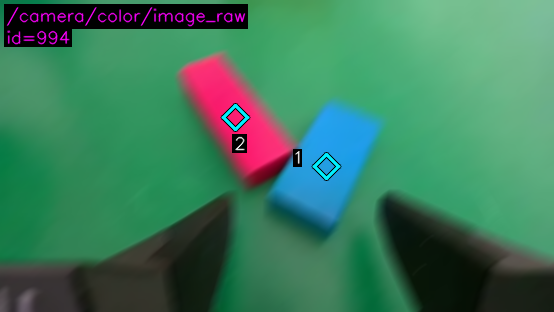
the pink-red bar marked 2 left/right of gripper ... Left
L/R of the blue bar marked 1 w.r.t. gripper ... Right
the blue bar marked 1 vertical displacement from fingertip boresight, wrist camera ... Up 1.0 centimetres
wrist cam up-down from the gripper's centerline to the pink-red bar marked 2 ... Up 2.7 centimetres
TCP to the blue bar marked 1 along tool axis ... 1.7 centimetres
